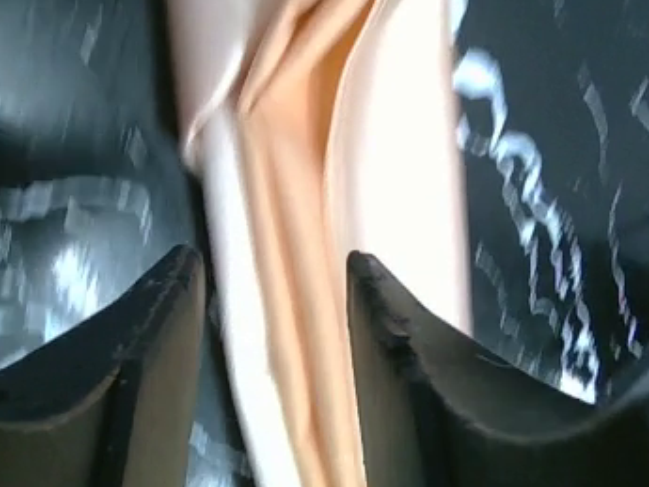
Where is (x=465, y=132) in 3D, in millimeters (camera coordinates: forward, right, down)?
(262, 50, -40)

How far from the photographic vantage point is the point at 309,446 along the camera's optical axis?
0.761 ft

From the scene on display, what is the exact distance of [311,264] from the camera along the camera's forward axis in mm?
212

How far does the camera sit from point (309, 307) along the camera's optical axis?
0.707 ft

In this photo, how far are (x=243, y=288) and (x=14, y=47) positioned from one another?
0.088m

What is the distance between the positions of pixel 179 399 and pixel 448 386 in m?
0.052

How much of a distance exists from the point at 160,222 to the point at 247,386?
2.20 inches

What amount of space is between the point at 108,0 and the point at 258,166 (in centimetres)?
5.8

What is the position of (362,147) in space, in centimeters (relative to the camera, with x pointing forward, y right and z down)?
(21.8, 1.1, -2.9)

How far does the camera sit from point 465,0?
248mm

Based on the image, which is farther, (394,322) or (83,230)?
(83,230)

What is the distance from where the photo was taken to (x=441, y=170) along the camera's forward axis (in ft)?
0.798

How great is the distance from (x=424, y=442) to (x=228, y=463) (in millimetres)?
175

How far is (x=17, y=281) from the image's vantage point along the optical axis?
185 millimetres

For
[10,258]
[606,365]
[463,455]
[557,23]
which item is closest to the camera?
[463,455]

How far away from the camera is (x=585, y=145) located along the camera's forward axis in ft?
0.995

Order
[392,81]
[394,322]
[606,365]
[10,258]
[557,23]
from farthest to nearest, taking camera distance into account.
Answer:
[606,365] → [557,23] → [392,81] → [10,258] → [394,322]

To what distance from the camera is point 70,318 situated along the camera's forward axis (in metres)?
0.195

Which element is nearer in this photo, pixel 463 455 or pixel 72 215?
pixel 463 455

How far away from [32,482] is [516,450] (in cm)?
3.3

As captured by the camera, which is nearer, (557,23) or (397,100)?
(397,100)

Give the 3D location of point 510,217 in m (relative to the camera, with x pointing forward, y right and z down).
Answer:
(0.287, 0.071, -0.011)

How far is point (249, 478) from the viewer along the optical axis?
243mm
